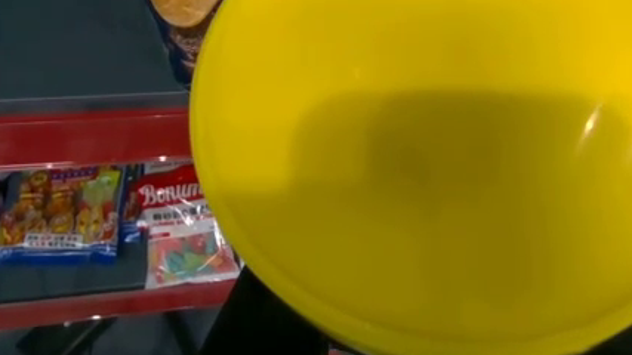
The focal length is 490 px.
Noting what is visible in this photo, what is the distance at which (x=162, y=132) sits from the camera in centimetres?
35.1

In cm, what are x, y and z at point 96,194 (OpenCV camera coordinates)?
(-31.0, 2.5, 74.5)

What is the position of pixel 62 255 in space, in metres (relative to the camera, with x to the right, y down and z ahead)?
(-0.340, 0.106, 0.714)

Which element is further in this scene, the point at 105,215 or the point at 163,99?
the point at 105,215

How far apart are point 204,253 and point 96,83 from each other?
409 mm

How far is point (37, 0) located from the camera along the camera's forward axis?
1.284 feet

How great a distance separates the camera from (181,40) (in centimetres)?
29.2

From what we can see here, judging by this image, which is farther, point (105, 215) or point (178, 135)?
point (105, 215)

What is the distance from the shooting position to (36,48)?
1.208ft

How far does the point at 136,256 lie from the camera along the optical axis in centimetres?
72.8

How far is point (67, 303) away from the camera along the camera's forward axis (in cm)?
72.4

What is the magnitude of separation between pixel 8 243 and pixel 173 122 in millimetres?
507

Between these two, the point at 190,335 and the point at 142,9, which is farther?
the point at 190,335

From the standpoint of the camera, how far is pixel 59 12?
1.264 ft

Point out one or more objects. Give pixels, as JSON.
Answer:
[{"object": "yellow lid", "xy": [453, 123]}]

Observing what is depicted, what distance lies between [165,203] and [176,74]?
431 mm

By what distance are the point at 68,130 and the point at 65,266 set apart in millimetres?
447

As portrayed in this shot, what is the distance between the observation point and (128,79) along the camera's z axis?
1.158 feet
